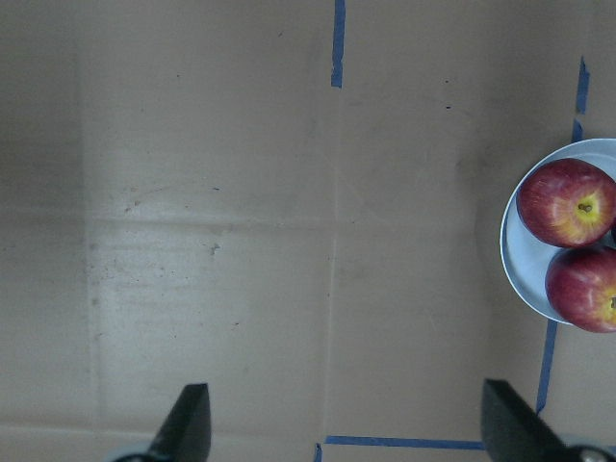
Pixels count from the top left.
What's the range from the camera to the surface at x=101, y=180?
It's about 44.3 cm away.
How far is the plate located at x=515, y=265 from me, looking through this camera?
About 44.9 cm.
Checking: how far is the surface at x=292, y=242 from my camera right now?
Close to 45.2 cm.
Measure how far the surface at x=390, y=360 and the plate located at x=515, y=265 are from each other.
I'd say 16.2 cm.
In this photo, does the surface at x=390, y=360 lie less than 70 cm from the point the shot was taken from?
Yes
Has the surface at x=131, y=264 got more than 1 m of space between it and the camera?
No
